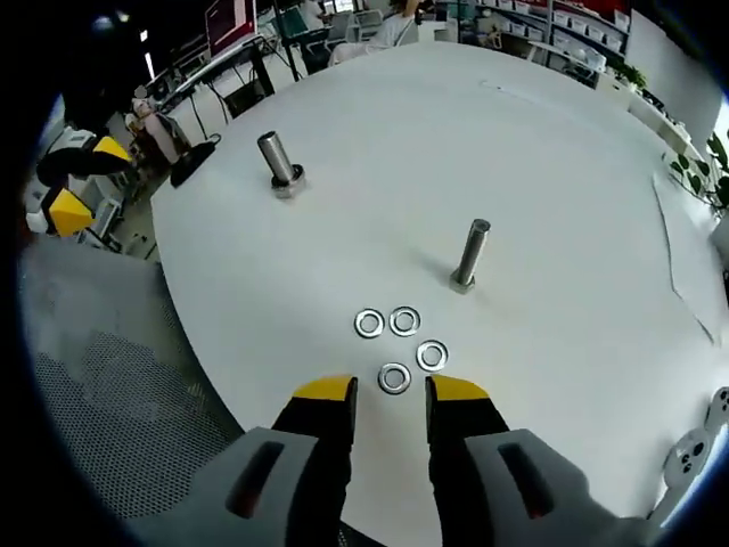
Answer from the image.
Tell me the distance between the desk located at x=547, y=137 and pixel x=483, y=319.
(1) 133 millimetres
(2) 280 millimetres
2
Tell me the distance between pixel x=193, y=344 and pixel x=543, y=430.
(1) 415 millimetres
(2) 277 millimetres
2
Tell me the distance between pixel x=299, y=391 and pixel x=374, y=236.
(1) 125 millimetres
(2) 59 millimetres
1
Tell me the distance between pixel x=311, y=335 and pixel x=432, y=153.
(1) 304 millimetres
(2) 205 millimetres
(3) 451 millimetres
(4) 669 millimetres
2
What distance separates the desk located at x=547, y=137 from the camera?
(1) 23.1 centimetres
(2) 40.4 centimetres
1
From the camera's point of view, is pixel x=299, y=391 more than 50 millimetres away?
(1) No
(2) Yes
2
